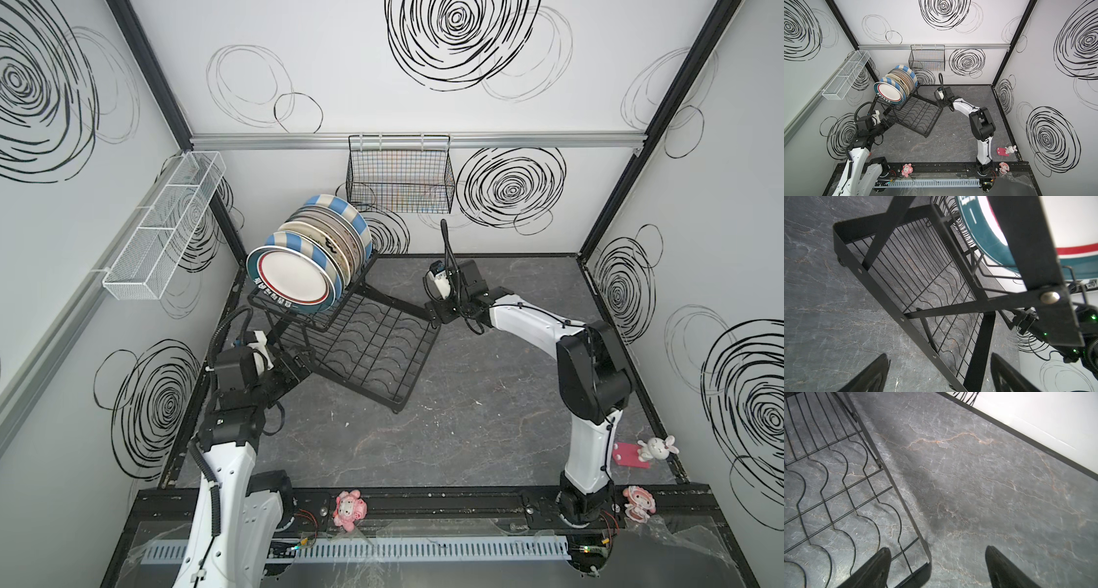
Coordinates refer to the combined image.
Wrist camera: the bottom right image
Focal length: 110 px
The Euclidean distance from the dish rack at [835, 486] to the spot at [826, 470] measures 0.037 metres.
The Euclidean distance from the floor at [970, 477] to the spot at [828, 535] measures 0.267 metres.
The Euclidean distance from the spot at [814, 562] to the spot at [962, 576] measures 0.231 metres.
The Euclidean distance from the spot at [863, 408] to the spot at [859, 432] measures 0.068 metres.
The floor at [970, 477] appears at a camera distance of 0.223 metres.
The distance from the camera to the dish rack at [835, 486] is 0.197 metres.
The distance from the camera to the spot at [859, 432] is 0.231 metres.
In camera coordinates, the spot at [1037, 425] has a depth of 0.256 metres.
